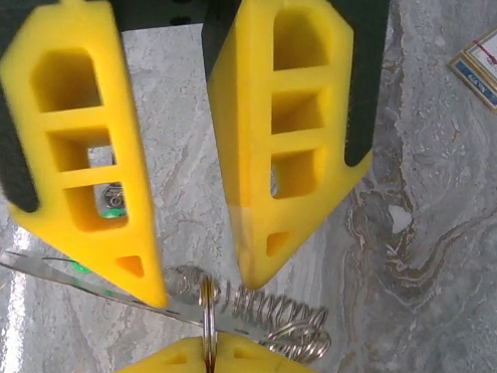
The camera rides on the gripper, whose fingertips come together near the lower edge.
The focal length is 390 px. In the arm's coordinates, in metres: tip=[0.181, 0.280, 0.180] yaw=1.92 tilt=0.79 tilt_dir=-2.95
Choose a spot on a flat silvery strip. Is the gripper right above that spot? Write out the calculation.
Flat silvery strip: at (73, 273)
Going straight down, the gripper lands at: (169, 350)
Error right in the picture ≈ -0.063 m
Error up in the picture ≈ 0.047 m
Picture right, in the arm's axes = (cos(yaw), sin(yaw)) = (cos(1.92), sin(1.92)) = (-0.342, 0.940)
Picture up, in the arm's axes = (-sin(yaw), cos(yaw)) = (-0.940, -0.342)
Move = error right · picture right + error up · picture up = -0.063 · (-0.342, 0.940) + 0.047 · (-0.940, -0.342) = (-0.023, -0.075) m
Goal = tip + move = (0.181, 0.280) + (-0.023, -0.075) = (0.158, 0.205) m
Length of the move = √((-0.023)² + (-0.075)²) = 0.078 m
Lined up (within 0.02 m)? 0.078 ≥ 0.02, so no
